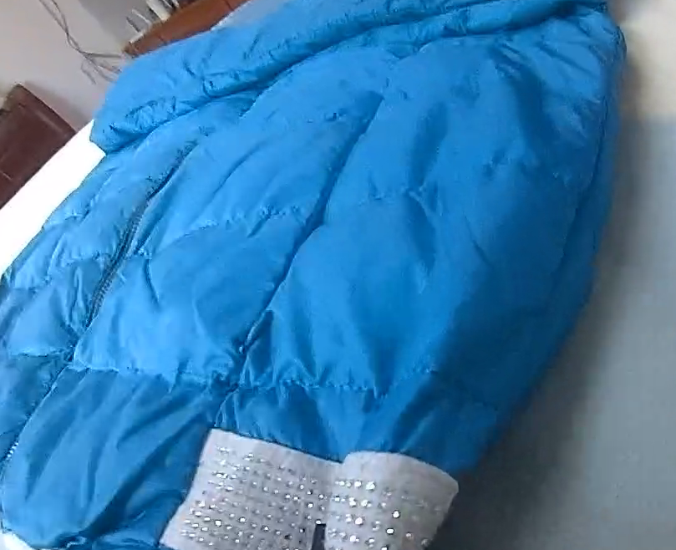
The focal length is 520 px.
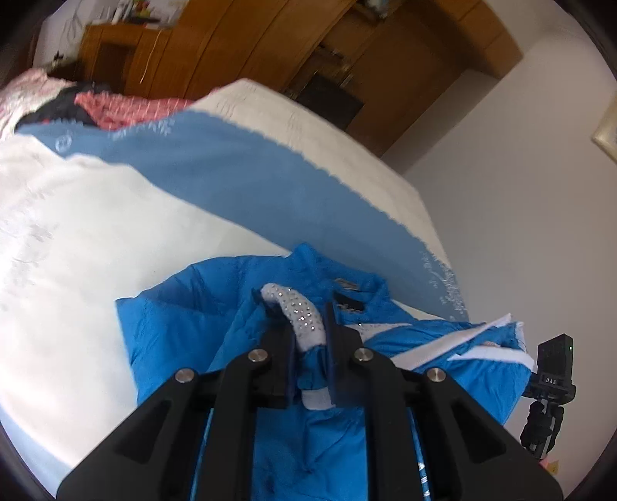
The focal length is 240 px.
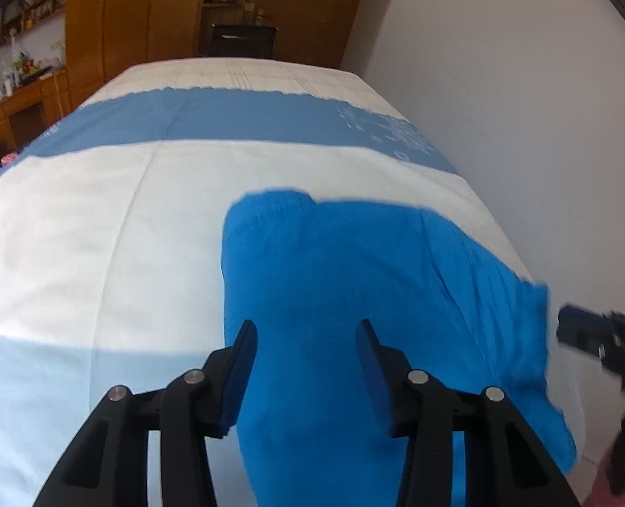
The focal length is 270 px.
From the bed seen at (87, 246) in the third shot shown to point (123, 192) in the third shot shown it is four inches.
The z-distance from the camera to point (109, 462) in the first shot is six inches.
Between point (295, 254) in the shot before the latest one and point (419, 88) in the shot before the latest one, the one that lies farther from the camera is point (419, 88) in the shot before the latest one.
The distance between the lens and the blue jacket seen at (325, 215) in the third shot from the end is seven inches.
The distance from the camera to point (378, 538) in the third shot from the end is three inches.
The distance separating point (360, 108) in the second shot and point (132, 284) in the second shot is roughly seventy inches.
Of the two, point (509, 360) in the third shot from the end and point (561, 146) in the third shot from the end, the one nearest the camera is point (509, 360) in the third shot from the end.
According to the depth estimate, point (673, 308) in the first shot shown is five inches from the camera.
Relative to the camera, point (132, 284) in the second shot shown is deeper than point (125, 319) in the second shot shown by two inches.
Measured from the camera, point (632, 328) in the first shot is five inches away.
